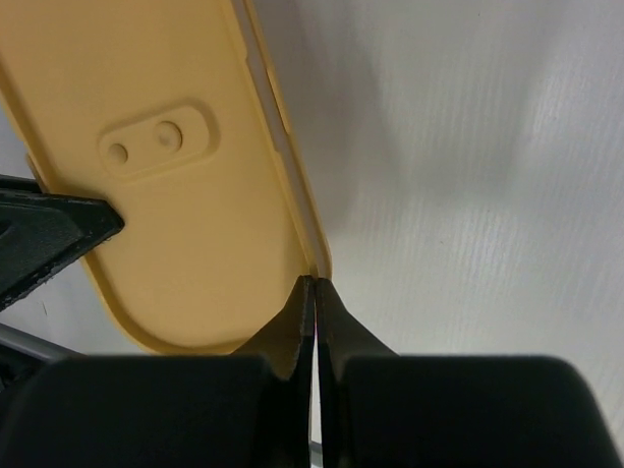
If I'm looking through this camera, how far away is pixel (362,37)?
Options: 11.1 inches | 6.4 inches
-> 6.4 inches
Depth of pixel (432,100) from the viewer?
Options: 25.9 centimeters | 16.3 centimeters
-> 16.3 centimeters
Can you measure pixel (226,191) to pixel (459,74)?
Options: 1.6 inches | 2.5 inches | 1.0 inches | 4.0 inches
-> 4.0 inches
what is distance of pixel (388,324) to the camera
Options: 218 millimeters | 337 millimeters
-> 218 millimeters
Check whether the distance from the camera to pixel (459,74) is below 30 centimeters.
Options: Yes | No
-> Yes
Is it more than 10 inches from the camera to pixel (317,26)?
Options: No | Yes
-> No
